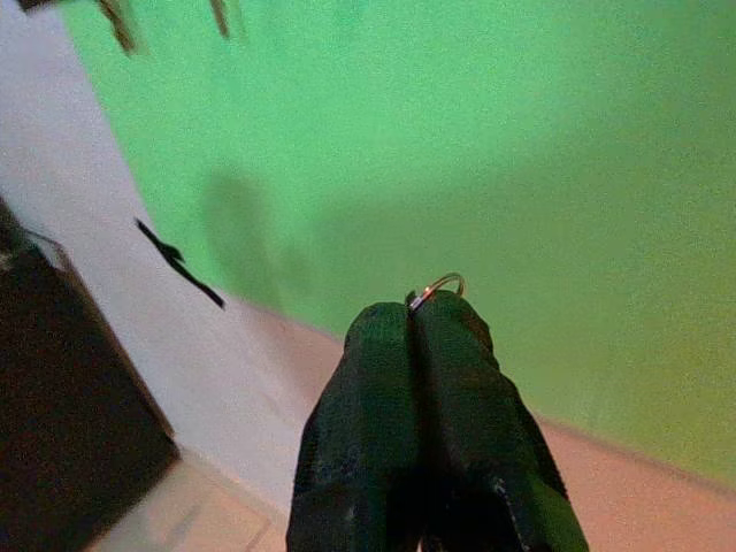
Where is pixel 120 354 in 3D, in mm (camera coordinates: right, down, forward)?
(-423, 147, 797)

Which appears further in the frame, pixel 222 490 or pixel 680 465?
pixel 222 490

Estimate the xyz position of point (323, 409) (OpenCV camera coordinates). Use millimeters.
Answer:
(-6, 20, 67)

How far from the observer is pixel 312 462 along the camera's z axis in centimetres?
6.2

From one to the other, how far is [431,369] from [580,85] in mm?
150

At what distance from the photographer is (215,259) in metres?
0.413

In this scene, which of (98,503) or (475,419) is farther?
(98,503)

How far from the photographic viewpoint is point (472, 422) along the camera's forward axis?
0.060 metres

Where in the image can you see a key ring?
[439,284]

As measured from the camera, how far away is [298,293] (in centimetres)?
36.5

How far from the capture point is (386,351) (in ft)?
0.237

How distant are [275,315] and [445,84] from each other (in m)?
0.263

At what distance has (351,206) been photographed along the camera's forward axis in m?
0.278

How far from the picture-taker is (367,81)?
0.741ft

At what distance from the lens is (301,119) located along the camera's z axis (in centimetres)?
26.4

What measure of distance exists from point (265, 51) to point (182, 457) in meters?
0.867

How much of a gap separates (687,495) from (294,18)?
1.060 feet

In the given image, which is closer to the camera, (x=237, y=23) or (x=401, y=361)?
(x=401, y=361)
